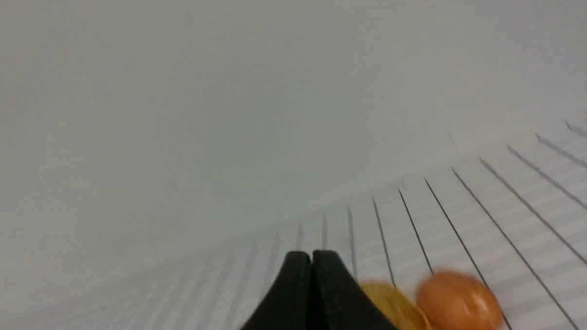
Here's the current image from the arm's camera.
How far back from the lens is the surface at <364, 91>? Reply in plain English.
It's roughly 56.1 cm from the lens.
What depth would a depth sensor at the camera report for the surface at <141, 6>? Reply in plain English.
52.0 cm from the camera.
What's the as-the-crow-flies distance from the surface at <141, 6> to the surface at <514, 146>? Reply in plain English.
I'd say 49.0 cm.
